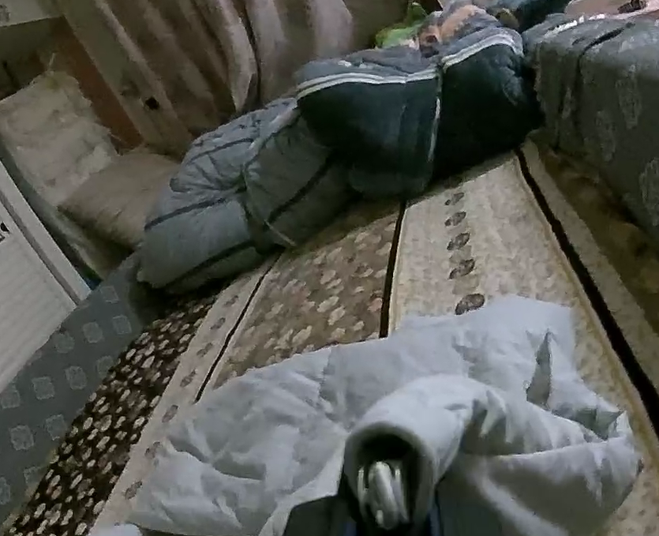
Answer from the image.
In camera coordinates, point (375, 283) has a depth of 0.88 meters.
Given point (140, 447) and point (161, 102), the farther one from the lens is point (161, 102).
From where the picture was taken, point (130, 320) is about 1.62 meters away.
